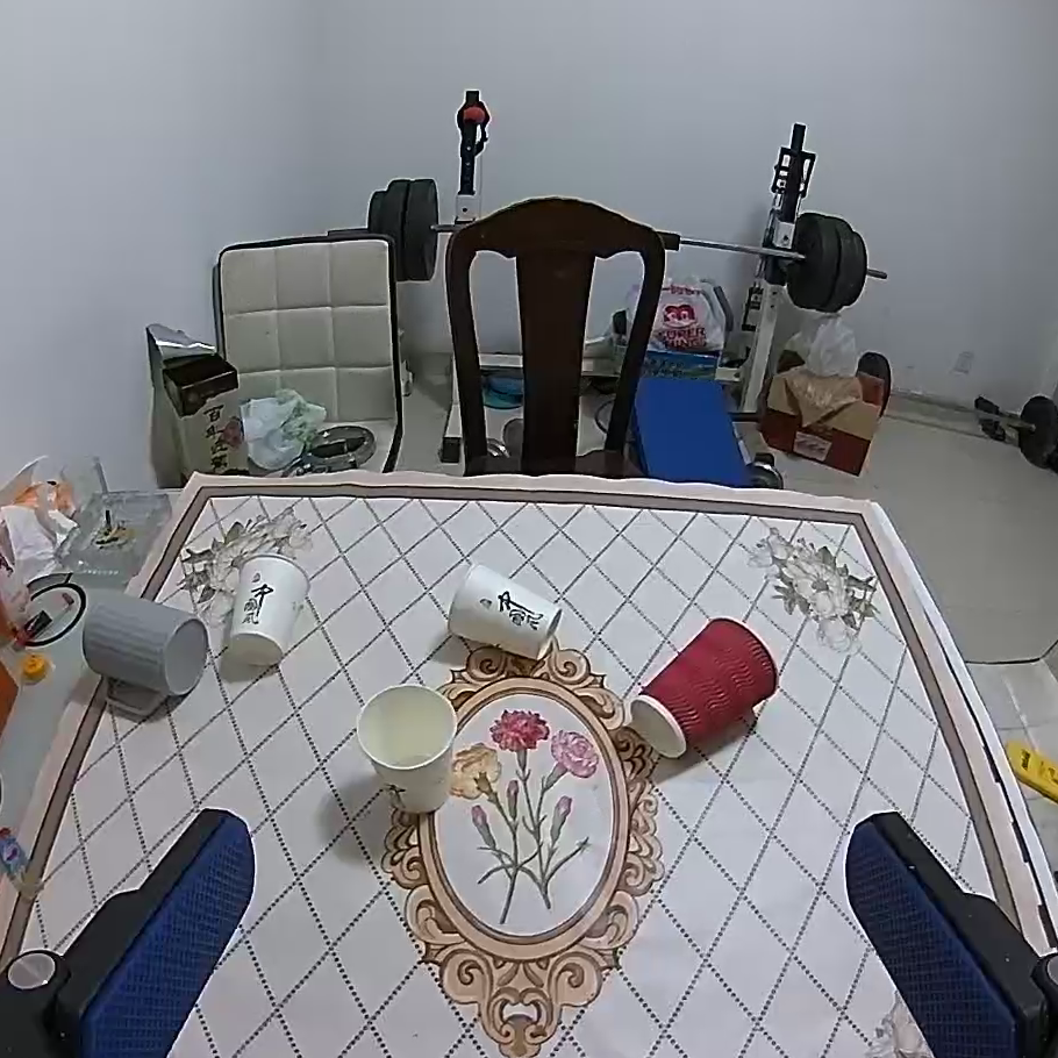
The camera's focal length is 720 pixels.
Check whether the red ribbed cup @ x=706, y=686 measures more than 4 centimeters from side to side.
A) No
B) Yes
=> B
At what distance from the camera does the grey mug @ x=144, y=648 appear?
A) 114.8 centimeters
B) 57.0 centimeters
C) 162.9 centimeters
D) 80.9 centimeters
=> B
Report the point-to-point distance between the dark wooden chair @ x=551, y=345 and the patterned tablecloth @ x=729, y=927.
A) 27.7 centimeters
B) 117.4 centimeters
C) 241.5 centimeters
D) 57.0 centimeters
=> B
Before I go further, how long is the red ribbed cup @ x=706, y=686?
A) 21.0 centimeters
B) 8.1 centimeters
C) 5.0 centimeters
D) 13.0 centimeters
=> D
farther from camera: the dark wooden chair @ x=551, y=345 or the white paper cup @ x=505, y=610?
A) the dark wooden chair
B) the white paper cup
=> A
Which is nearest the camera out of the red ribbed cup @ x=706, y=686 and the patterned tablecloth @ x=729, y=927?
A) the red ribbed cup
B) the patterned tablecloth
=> B
